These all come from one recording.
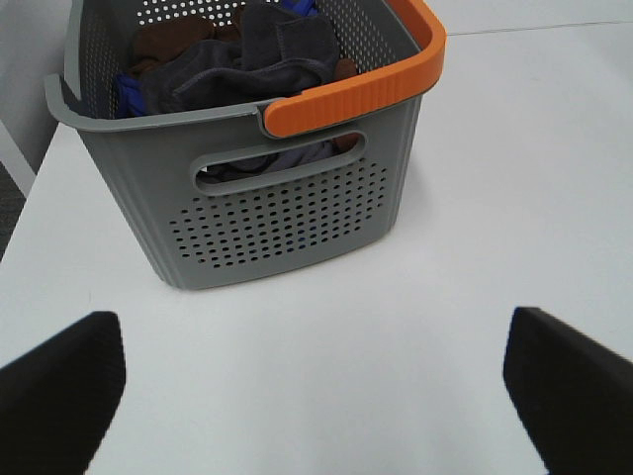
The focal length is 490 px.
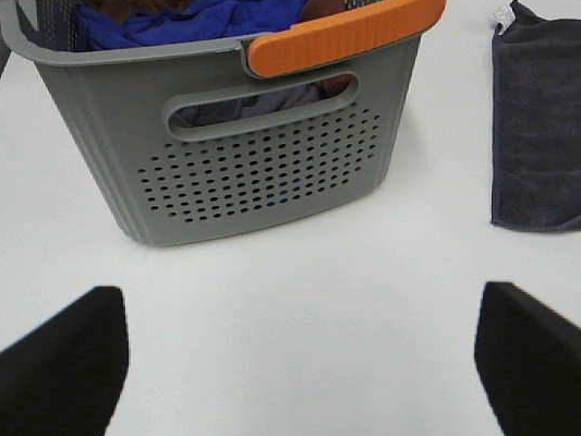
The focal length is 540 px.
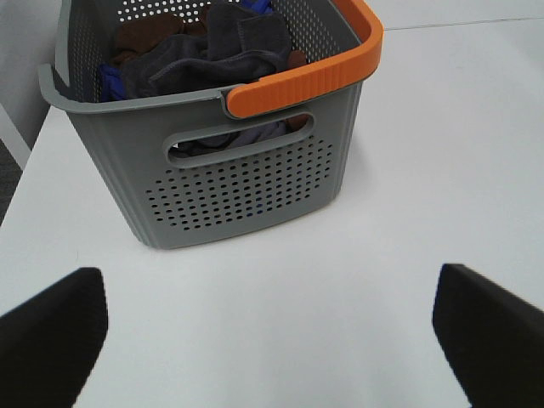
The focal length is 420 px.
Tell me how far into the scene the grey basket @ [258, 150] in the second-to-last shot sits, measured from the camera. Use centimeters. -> 35.4 cm
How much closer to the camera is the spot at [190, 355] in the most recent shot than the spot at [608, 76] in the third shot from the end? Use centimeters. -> 26.9 cm
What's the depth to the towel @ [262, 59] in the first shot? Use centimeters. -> 53.3 cm
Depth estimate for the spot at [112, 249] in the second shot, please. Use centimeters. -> 43.1 cm
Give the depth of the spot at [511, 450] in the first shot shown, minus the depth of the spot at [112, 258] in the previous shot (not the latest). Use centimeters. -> -9.1 cm
